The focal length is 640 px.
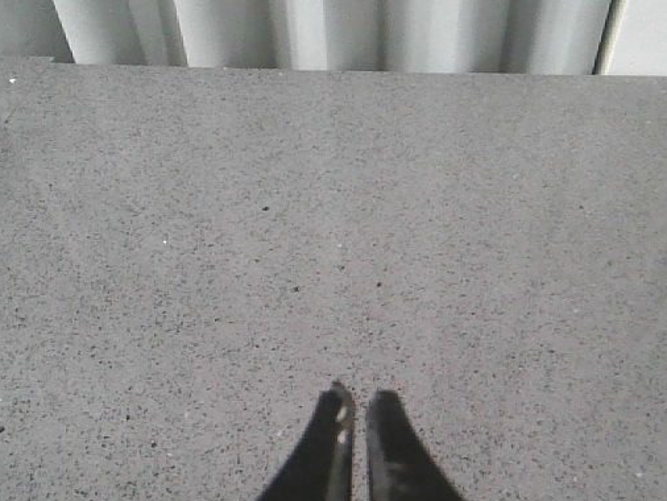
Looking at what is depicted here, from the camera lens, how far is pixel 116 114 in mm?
628

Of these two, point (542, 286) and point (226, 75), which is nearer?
point (542, 286)

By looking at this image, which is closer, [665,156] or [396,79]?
[665,156]

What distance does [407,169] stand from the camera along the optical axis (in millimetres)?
554

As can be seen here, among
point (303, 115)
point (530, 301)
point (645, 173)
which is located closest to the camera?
point (530, 301)

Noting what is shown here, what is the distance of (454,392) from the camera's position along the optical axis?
40.1 centimetres

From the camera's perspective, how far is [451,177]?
54.3cm

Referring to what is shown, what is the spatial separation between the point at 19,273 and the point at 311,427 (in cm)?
45.4

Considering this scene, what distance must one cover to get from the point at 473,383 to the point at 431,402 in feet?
0.102

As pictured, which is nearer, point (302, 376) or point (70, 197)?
point (302, 376)

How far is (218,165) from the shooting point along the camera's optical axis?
0.568 metres

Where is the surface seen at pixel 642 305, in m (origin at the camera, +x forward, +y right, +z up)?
(0.440, 0.213, -0.038)

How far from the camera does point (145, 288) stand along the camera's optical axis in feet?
1.550

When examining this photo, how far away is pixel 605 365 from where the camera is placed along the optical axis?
1.339 ft

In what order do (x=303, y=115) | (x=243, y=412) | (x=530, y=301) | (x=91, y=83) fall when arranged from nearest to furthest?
(x=243, y=412) < (x=530, y=301) < (x=303, y=115) < (x=91, y=83)

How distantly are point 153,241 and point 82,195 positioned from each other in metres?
0.089

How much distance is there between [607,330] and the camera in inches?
16.81

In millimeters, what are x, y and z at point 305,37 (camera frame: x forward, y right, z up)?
(650, -28, 212)

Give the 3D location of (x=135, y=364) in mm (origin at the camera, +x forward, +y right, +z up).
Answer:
(427, -129, -74)

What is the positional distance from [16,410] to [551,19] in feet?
1.834

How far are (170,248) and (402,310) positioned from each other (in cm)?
18.5

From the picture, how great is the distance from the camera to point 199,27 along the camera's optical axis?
65.6 cm

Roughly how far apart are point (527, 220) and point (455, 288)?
9.4 cm
